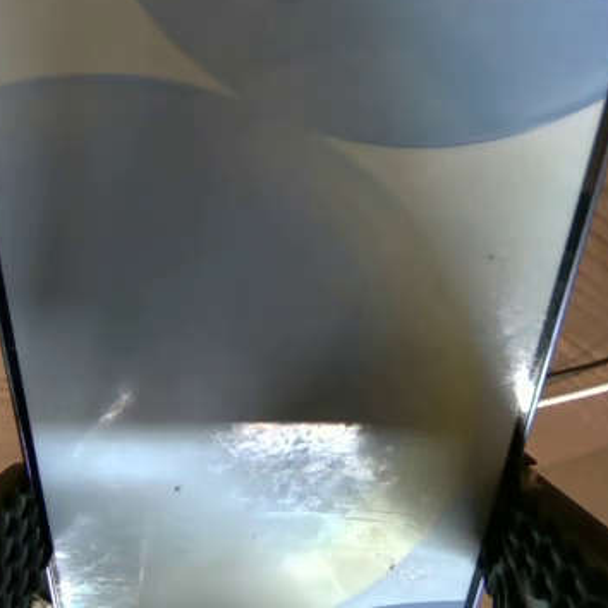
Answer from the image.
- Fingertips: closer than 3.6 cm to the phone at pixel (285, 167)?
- nope
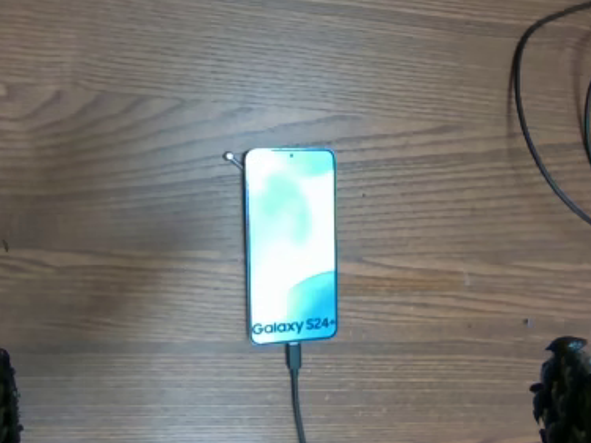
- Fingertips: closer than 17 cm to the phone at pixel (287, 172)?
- nope
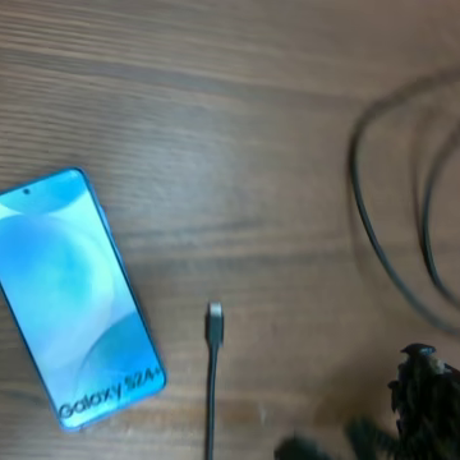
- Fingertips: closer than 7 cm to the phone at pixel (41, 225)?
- nope
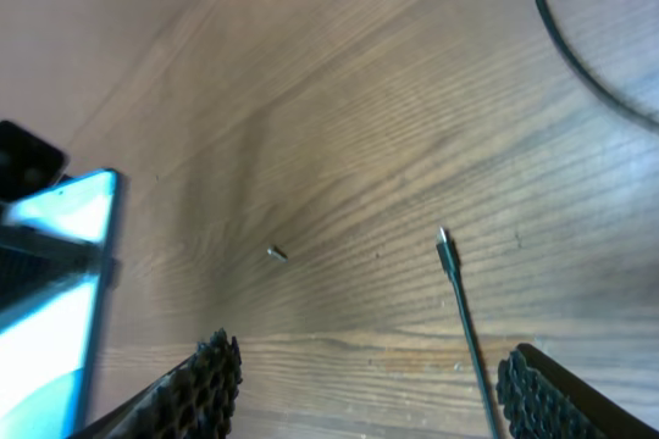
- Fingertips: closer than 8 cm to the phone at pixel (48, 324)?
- nope
